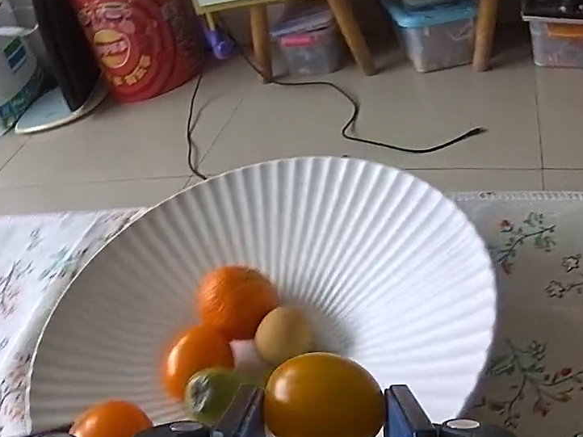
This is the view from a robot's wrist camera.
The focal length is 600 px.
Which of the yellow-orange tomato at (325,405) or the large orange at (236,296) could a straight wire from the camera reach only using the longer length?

the large orange

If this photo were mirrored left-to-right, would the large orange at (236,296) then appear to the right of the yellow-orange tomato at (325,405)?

yes

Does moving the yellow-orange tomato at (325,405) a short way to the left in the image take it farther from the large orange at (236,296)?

no

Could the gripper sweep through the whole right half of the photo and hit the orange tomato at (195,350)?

no

